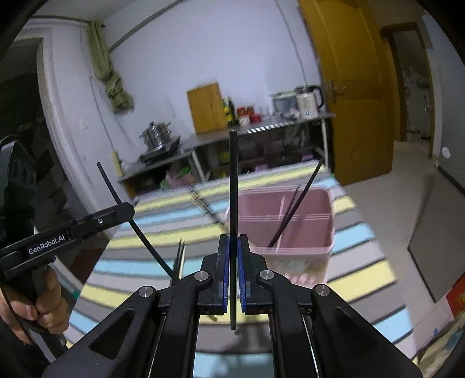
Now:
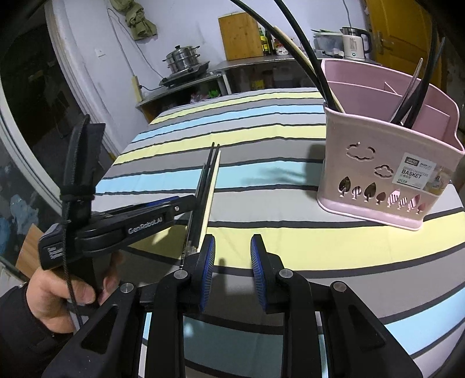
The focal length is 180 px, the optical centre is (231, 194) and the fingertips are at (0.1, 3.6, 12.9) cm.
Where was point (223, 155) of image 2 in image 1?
[187, 251]
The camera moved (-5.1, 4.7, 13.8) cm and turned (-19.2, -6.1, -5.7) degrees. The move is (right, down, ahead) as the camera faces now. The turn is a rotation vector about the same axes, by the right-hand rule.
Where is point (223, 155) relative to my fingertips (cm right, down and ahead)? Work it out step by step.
Match in image 1: (187, 251)
Lens distortion: too large to triangulate
Estimated depth ≈ 28.7 cm
Right of the camera ≈ -1.2 cm
Down from the camera ≈ -6.4 cm
Offset = (right, down, depth) - fingertips = (-1.2, -6.4, 28.7) - (0.1, 3.6, 12.9) = (-1.3, -10.0, 15.8) cm
Between the fingers? no
